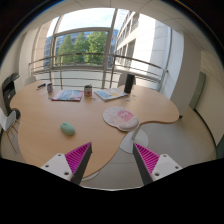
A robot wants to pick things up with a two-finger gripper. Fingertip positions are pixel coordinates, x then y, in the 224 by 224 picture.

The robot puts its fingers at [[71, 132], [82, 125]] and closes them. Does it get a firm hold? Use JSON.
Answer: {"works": false, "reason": "finger_hits_object"}

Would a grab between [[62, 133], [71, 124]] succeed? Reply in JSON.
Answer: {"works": true}

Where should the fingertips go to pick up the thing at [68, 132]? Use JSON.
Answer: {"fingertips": [[62, 134], [74, 126]]}

